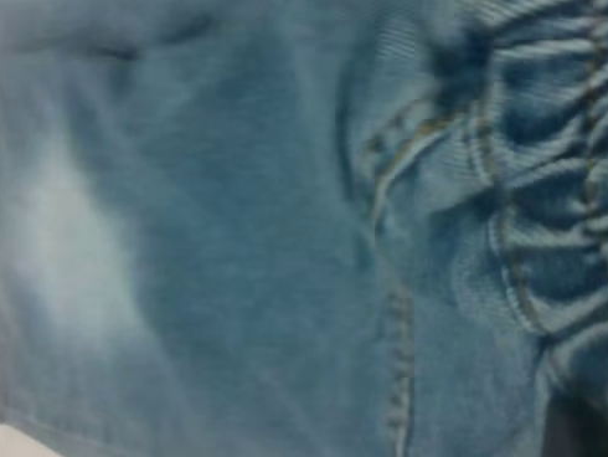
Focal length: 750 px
Prompt: How far away does pixel [39, 335] sit from the point where this was shot in centimeters? Return JSON.
Response: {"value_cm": 43.1}

Prompt: Camera distance of pixel [14, 316] in centimeters? Return JSON.
Response: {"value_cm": 46.1}

Prompt: Q: distance between pixel [22, 323] and pixel [39, 335] in centimeters? Return JSON.
Response: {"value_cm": 2.5}

Prompt: Work out how far pixel [97, 448] is from pixel [14, 316]. I need it in centimeters. Return JSON.
Response: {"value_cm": 11.5}

Prompt: What's the spatial distance between pixel [61, 313] and pixel [9, 236] in centimeters? Return JSON.
Response: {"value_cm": 7.5}

